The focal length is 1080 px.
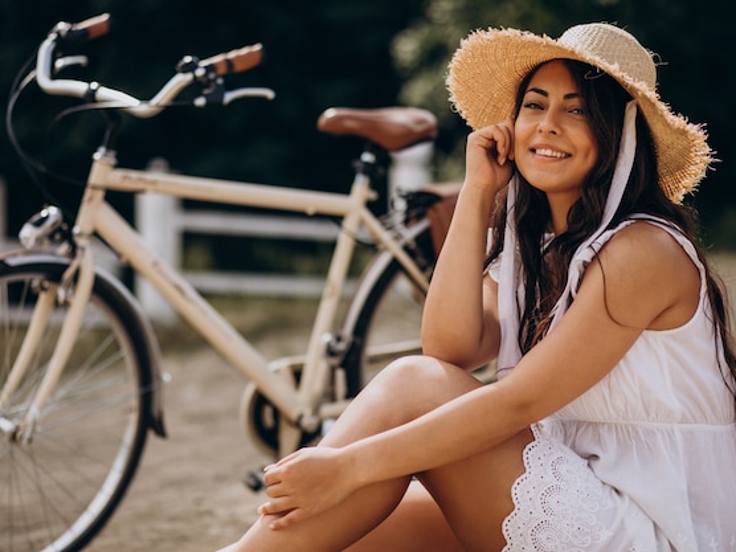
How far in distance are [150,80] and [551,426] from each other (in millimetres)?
7549

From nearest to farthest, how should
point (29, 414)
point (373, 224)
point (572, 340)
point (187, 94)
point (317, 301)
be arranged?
point (572, 340), point (29, 414), point (373, 224), point (317, 301), point (187, 94)

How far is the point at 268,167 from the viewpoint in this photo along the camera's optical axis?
9.50 m

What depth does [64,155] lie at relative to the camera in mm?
9162

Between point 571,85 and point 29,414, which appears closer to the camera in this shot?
point 571,85

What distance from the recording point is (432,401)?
6.75ft

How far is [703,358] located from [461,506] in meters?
0.54

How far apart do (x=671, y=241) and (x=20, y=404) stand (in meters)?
1.73

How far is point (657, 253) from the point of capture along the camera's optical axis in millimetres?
1965

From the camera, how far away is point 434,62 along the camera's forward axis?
30.0 feet

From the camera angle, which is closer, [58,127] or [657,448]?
[657,448]

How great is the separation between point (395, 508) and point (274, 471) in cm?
29

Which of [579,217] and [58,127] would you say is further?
[58,127]

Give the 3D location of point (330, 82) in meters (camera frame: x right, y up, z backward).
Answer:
(-0.35, 1.81, -10.09)

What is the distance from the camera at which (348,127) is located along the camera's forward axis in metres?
3.20

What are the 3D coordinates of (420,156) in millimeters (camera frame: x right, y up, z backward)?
(346, 787, -7129)

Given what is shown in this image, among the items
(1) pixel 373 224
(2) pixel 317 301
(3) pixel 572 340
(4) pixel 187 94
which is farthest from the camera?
(4) pixel 187 94

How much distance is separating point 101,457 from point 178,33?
592 centimetres

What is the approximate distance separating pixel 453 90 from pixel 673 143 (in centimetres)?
56

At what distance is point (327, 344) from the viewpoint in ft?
10.6

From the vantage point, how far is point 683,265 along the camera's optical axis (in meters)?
1.99

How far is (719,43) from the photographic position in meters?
9.73

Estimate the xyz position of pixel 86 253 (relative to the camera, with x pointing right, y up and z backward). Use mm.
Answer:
(-732, 59, -2798)
